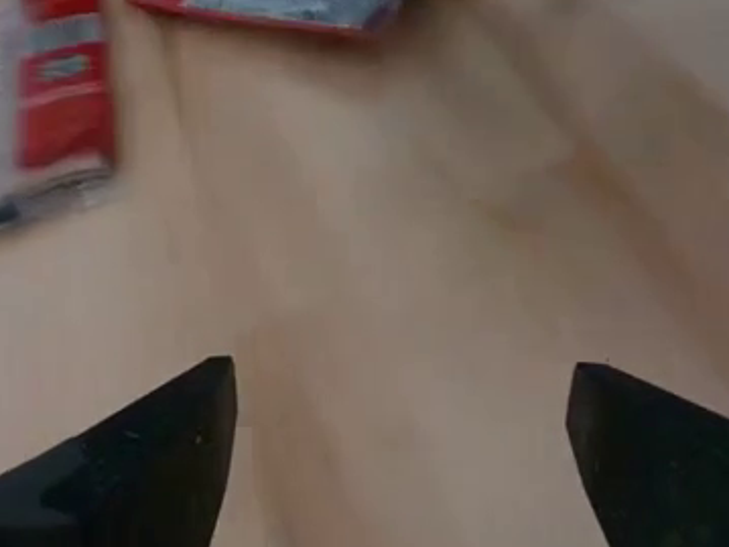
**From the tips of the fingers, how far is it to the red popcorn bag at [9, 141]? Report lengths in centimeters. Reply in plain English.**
The gap is 25.1 centimetres.

